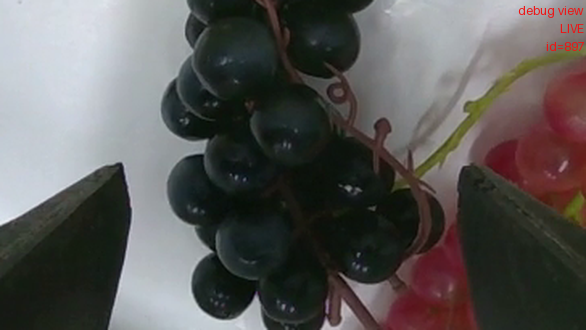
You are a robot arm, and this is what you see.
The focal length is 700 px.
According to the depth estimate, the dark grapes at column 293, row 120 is fifteen centimetres from the camera.
